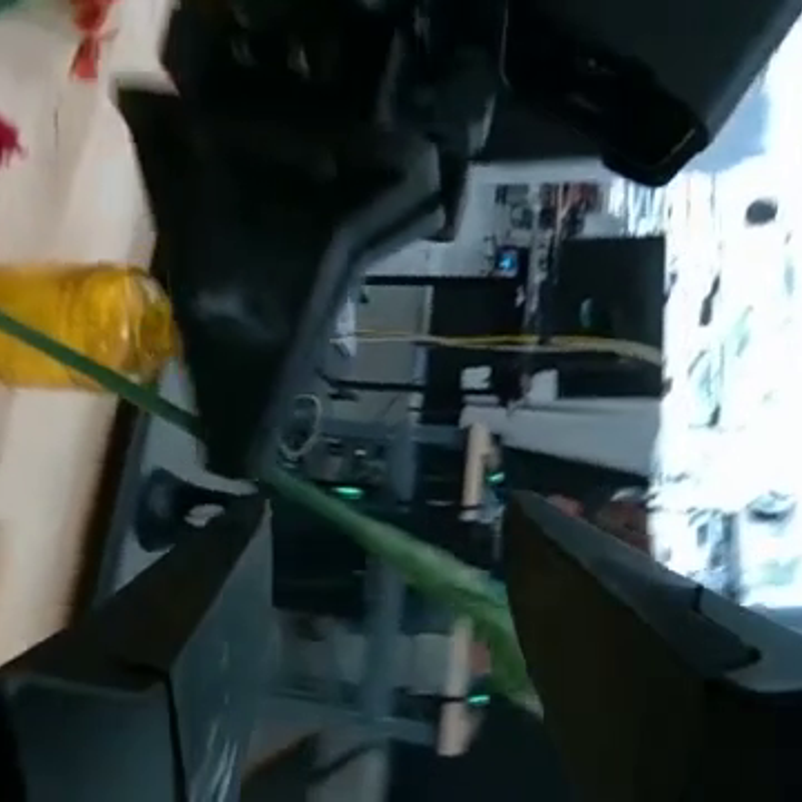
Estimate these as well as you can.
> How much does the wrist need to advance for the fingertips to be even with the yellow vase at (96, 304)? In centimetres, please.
Still 23.9 centimetres.
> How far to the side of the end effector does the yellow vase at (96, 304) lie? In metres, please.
Best guess: 0.118 metres to the left.
